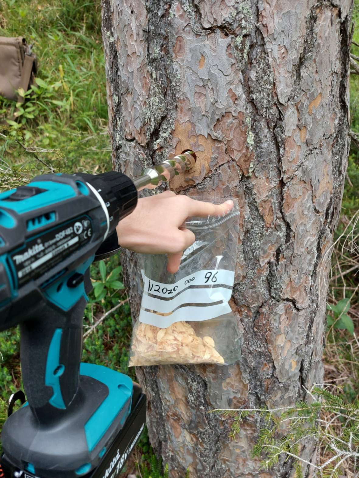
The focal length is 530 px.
Judging by depth only, is the plastic zip-lock bag at (191, 300) nearer to the viewer than point (63, 217)? Return a boolean.
false
Out of the white label on bag at (186, 297) and the drill handle, which is closer in?
the drill handle
Could you estimate how far point (180, 205) is from the camera? Round it.
46 centimetres
